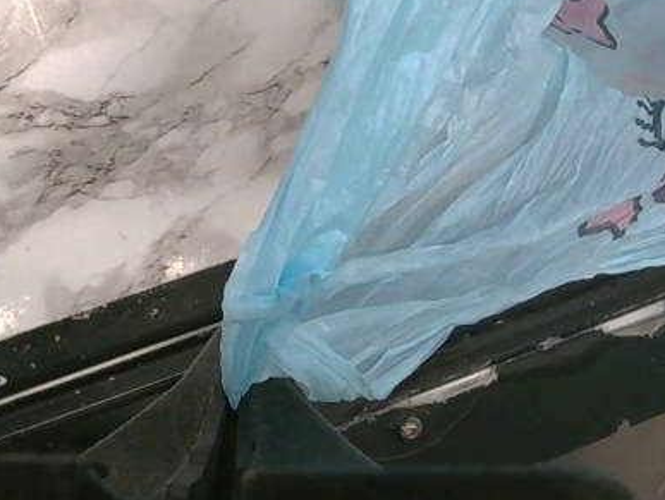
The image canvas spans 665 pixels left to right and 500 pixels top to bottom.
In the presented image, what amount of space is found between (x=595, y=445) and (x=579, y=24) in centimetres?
21.3

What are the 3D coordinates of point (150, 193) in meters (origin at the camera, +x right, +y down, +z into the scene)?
(-0.076, -0.024, 0.275)

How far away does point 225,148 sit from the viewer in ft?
0.916

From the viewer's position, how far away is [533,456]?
0.349 m

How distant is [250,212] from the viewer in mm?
288

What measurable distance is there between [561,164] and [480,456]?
171mm

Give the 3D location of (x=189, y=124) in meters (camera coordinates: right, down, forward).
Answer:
(-0.059, -0.051, 0.273)

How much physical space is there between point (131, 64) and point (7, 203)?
2.95 inches

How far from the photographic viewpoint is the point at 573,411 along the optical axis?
13.75 inches

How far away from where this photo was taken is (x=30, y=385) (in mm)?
285

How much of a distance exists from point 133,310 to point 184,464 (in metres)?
0.222

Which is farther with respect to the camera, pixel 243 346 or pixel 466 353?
pixel 466 353

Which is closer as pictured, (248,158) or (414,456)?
(248,158)

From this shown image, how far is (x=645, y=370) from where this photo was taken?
356 millimetres

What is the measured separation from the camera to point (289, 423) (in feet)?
0.303

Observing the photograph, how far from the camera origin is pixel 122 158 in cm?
26.9
